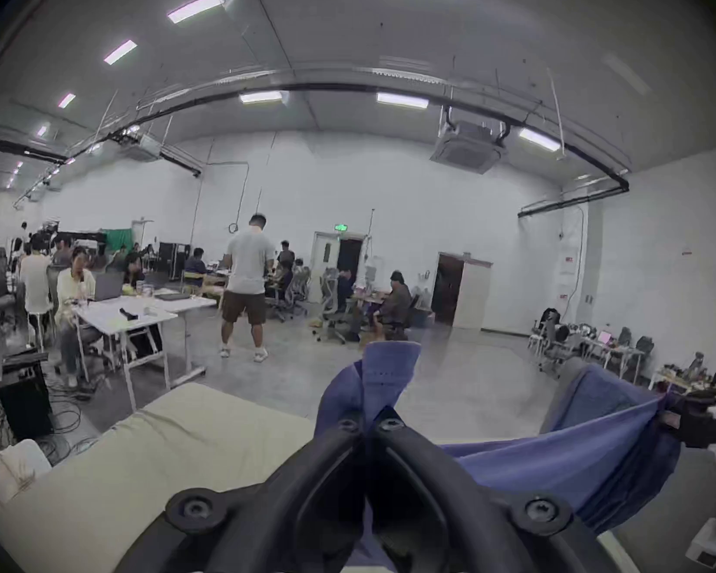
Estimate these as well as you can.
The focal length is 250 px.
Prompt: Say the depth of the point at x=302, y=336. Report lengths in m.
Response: 3.957

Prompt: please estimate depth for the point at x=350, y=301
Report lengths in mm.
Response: 3944

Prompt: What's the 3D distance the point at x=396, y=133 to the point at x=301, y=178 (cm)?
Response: 305.8

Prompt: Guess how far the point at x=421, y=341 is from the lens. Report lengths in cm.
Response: 483.4

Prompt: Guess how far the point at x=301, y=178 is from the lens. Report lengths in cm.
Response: 678.0

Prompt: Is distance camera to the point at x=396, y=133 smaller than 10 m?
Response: Yes

